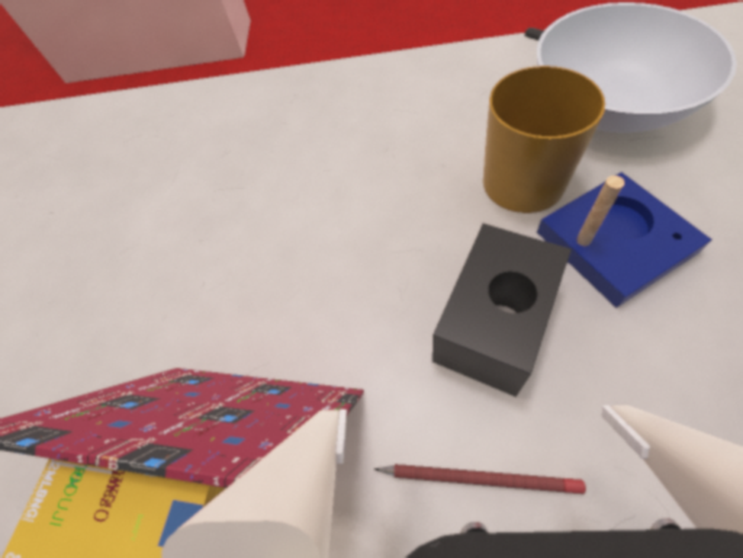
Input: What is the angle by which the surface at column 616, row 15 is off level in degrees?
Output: 73 deg.
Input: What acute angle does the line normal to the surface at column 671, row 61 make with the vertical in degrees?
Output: 49 deg.
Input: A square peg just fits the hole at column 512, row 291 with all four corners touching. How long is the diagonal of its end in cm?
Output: 2.9 cm.
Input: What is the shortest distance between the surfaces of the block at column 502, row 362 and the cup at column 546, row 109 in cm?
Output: 5.3 cm.
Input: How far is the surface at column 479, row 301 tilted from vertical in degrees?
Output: 90 deg.
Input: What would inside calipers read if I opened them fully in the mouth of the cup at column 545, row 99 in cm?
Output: 7.2 cm.
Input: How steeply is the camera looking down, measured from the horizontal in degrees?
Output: 59 deg.
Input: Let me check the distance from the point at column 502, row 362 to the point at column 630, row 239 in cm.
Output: 15.9 cm.
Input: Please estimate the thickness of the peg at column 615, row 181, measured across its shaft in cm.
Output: 1.0 cm.
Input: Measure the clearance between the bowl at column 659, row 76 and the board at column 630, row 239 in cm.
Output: 3.6 cm.
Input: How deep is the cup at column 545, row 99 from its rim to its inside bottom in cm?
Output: 7.8 cm.
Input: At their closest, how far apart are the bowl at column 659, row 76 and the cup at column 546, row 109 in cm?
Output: 1.7 cm.
